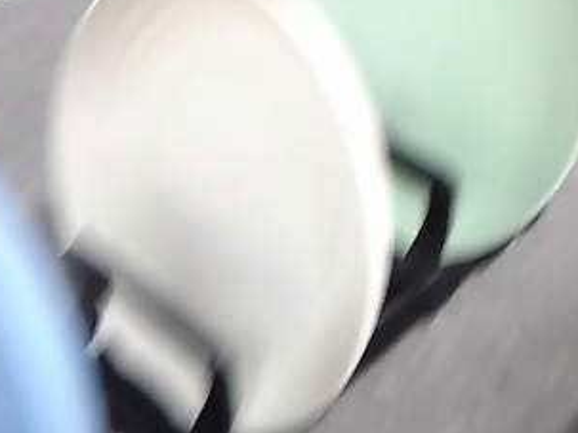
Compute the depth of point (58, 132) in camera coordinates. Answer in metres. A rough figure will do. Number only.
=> 0.44
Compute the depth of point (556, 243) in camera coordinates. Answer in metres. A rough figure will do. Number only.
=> 0.49
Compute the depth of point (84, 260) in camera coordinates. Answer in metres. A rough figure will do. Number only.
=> 0.42
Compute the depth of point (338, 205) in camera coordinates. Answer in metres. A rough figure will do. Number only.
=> 0.35
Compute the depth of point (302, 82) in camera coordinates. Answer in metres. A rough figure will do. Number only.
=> 0.34
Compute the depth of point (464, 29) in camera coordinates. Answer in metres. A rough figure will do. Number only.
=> 0.45
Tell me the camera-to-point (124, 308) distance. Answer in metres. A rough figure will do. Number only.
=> 0.41
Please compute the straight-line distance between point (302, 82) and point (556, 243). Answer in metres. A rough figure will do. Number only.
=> 0.22
